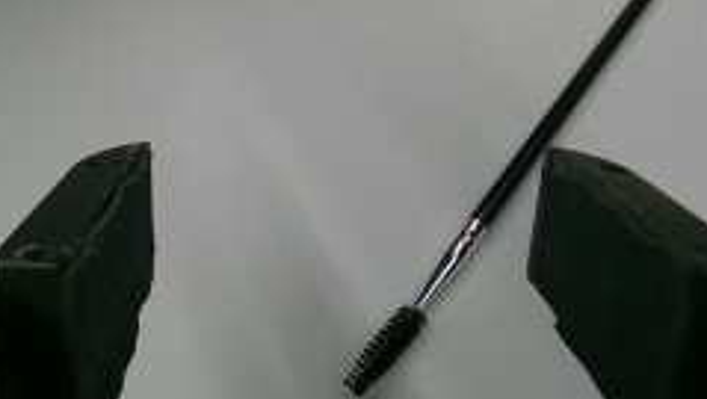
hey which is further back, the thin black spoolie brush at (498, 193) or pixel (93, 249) The thin black spoolie brush at (498, 193).
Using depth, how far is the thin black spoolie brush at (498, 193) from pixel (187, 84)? 10.5 centimeters.
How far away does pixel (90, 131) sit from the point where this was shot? 20.0 centimeters.
